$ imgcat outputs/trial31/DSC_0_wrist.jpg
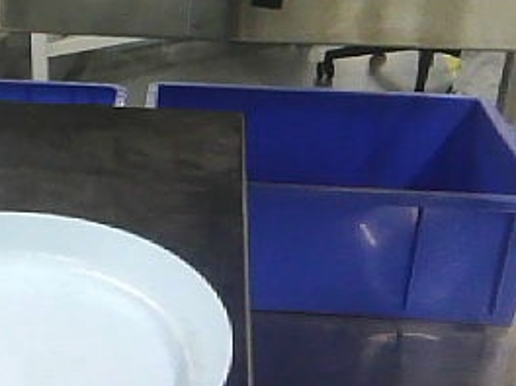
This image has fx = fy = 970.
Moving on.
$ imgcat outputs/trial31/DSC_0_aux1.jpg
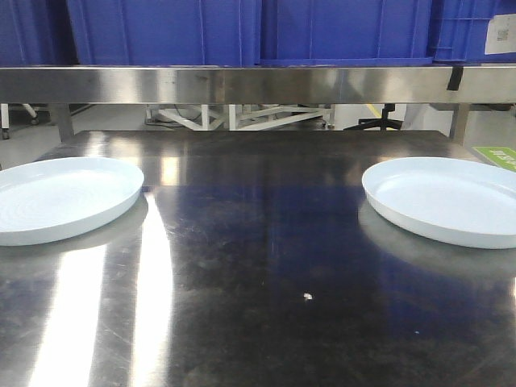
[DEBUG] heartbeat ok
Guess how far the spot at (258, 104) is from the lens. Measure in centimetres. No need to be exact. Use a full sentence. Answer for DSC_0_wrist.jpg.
Seen from the camera, the spot at (258, 104) lies at a depth of 134 cm.
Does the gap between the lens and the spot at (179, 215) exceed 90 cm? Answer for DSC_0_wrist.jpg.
no
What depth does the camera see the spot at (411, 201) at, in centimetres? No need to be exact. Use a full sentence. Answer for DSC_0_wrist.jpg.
Looking through the camera, the spot at (411, 201) is about 115 cm away.
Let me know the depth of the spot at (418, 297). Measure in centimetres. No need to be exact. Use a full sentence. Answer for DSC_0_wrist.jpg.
By my estimate, the spot at (418, 297) is 121 cm from the camera.
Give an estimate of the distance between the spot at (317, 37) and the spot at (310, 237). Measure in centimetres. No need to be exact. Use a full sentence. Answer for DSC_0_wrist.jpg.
Measured in 3D, the distance from the spot at (317, 37) to the spot at (310, 237) is 62 cm.
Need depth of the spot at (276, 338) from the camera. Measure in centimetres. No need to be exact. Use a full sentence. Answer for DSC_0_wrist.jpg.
Seen from the camera, the spot at (276, 338) lies at a depth of 119 cm.
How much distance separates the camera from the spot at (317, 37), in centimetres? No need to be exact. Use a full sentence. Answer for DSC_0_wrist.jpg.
The camera depth at the spot at (317, 37) is 58 cm.
